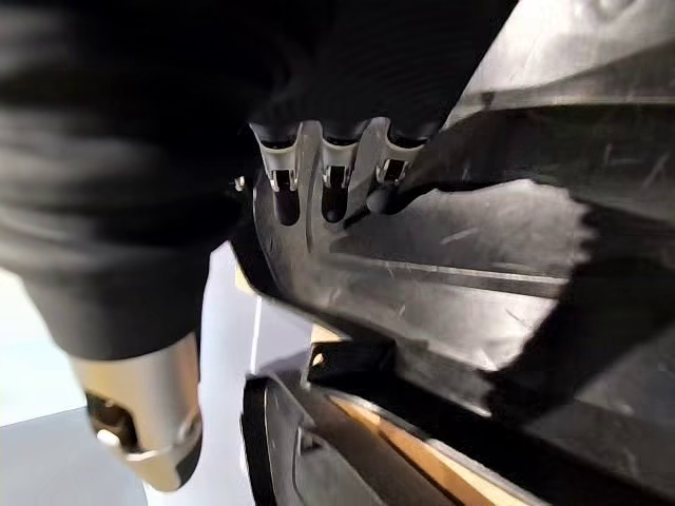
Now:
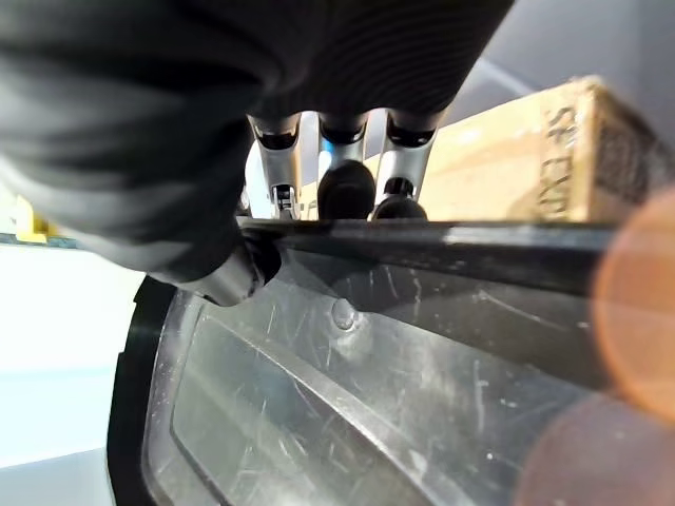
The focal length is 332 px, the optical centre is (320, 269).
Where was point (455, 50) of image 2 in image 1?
on the gripper
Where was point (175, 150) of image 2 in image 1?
on the gripper
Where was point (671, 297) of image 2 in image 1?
out of view
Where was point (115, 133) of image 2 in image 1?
on the gripper
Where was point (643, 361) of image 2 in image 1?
out of view
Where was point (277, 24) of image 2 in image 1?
on the gripper
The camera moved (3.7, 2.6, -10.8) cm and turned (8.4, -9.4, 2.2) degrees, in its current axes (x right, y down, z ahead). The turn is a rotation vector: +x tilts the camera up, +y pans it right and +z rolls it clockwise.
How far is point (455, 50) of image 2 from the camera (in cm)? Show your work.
Match in image 1: it moves with the camera, so can't triangulate
Depth by eye ~ 6.7 cm
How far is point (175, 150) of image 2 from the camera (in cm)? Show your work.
Match in image 1: it moves with the camera, so can't triangulate
Depth by eye ~ 5.1 cm
